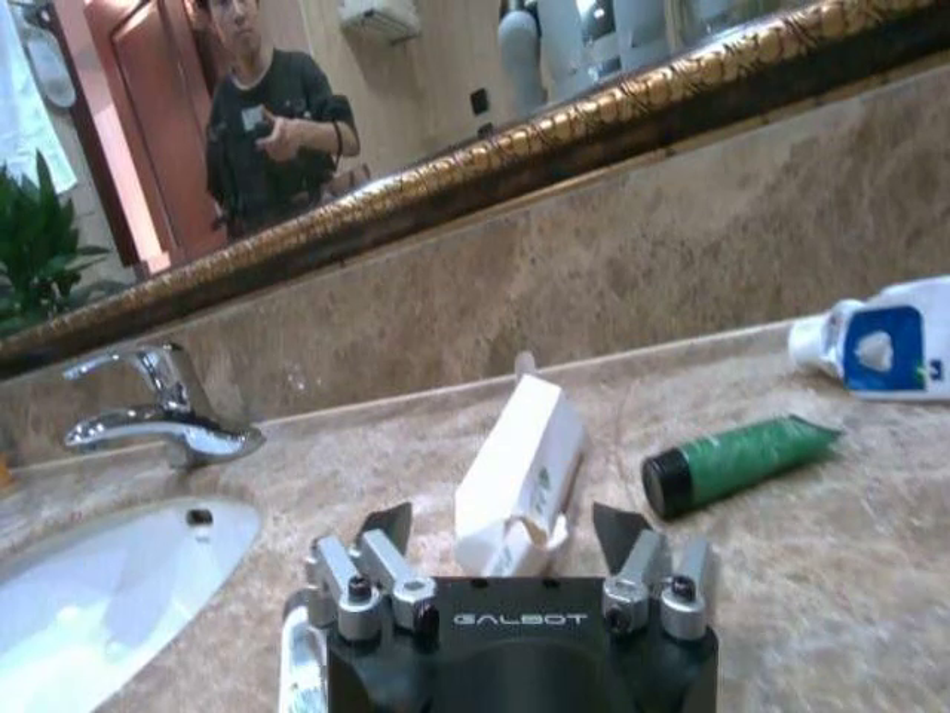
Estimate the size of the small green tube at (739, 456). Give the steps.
Physical size ≈ 9.4 cm
Edge pixels: (645, 494), (816, 425)
Size in pixels = √((816 - 645)² + (494 - 425)²) = 184 px
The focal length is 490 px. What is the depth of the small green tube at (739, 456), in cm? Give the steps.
Distance = focal length · physical size / size in pixels = 490 · 9.4 / 184 = 25.0 cm
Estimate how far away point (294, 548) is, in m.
0.351
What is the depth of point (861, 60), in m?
0.345
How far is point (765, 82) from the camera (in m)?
0.366
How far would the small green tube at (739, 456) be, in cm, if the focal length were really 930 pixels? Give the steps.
Distance = focal length · physical size / size in pixels = 930 · 9.4 / 184 = 47.5 cm
